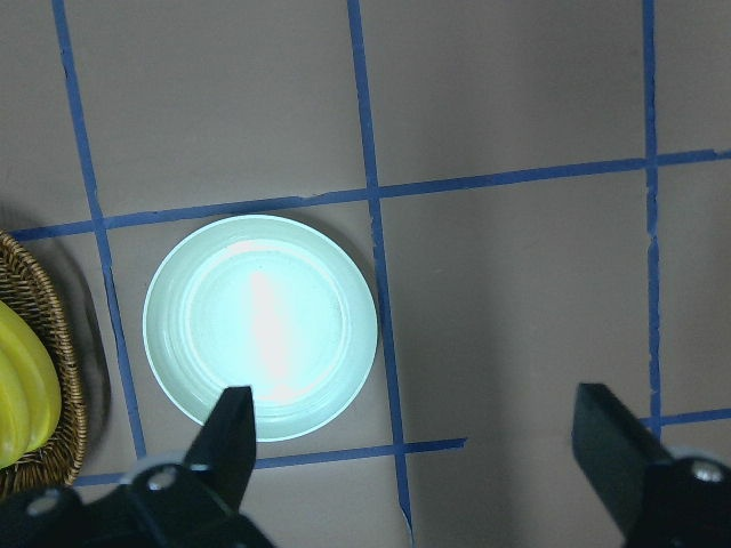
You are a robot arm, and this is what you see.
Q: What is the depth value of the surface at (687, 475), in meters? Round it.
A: Approx. 0.10 m.
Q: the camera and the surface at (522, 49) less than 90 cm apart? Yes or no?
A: Yes.
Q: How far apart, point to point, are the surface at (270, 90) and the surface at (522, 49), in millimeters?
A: Approx. 211 mm.
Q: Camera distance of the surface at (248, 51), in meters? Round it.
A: Approx. 0.44 m.
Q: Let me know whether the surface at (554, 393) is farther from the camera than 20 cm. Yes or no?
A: Yes.
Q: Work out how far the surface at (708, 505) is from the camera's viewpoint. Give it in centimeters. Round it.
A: Approx. 9 cm.
